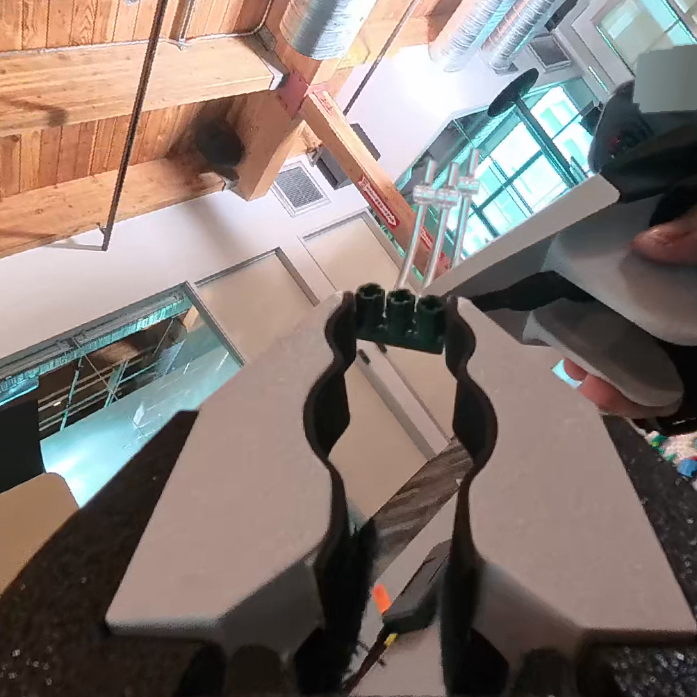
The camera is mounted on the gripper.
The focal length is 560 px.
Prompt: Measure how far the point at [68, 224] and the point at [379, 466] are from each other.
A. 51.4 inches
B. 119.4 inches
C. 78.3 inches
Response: B

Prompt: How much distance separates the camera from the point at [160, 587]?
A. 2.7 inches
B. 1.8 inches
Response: A

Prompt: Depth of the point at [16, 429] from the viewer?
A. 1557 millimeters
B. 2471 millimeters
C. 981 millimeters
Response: A

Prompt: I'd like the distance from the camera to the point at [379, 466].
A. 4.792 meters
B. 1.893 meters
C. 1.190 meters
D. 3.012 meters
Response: A

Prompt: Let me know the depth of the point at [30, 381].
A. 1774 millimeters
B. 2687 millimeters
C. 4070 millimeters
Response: C

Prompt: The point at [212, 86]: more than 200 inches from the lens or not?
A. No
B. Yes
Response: A

